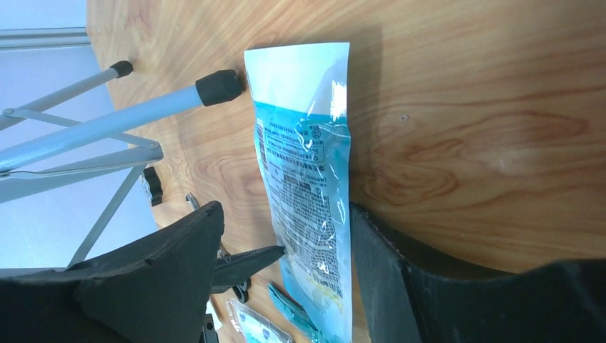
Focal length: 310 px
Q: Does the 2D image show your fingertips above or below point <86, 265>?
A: In the 2D image, the fingertips are above point <86, 265>.
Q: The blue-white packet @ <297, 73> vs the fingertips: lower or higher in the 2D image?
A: In the 2D image, the blue-white packet @ <297, 73> appears higher than the fingertips.
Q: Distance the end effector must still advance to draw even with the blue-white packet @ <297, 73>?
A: About 1.6 in, forward only.
